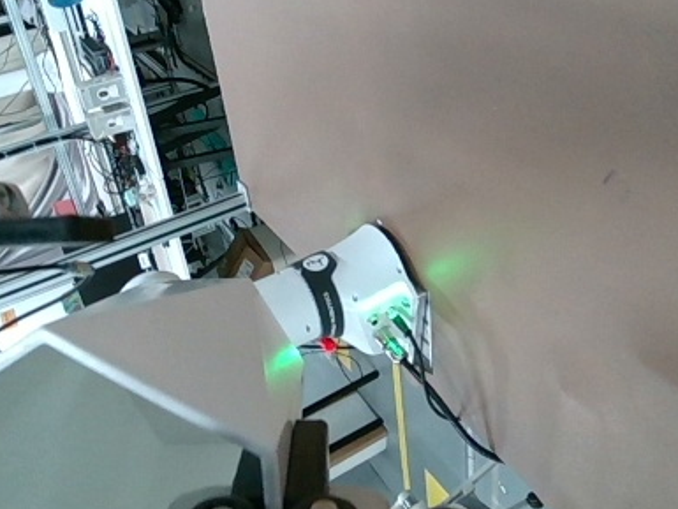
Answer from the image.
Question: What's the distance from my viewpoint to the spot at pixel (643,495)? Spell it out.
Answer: Seven hundred twenty-one millimetres.

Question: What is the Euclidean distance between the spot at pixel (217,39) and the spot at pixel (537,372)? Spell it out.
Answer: One thousand ten millimetres.

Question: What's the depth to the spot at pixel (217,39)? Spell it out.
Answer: One thousand four hundred forty-nine millimetres.

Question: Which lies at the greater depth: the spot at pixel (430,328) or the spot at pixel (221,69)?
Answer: The spot at pixel (221,69).

